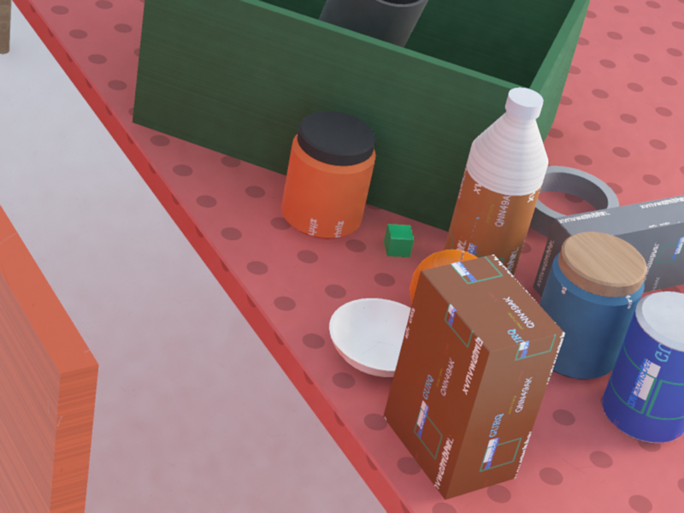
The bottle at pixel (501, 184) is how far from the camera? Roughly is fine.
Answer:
1.3 meters
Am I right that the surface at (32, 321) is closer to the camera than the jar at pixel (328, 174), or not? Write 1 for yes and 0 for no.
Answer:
1
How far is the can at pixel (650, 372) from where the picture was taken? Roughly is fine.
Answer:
1.2 meters
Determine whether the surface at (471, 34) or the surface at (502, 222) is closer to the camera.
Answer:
the surface at (502, 222)
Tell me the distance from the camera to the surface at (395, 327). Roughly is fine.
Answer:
1.3 meters
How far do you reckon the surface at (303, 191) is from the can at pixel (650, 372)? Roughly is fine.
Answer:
0.4 meters
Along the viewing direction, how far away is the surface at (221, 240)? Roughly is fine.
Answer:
1.4 meters
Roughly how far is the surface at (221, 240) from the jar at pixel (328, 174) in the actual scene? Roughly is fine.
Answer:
0.1 meters
